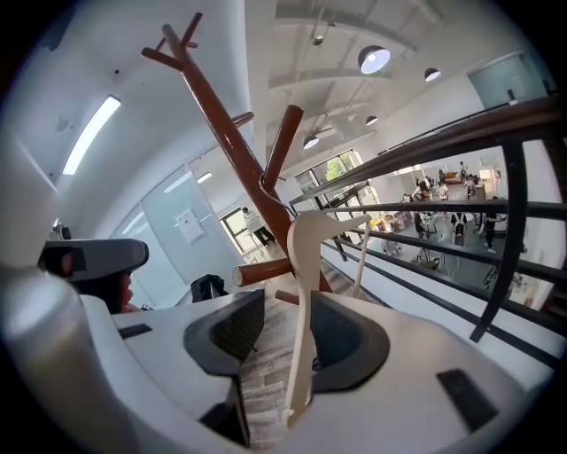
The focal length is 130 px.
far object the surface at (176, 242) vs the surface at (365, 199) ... The surface at (365, 199).
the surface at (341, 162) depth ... 516 cm.
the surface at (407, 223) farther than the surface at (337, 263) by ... 265 cm.
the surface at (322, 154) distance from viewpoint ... 485 cm.
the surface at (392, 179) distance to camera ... 457 cm.
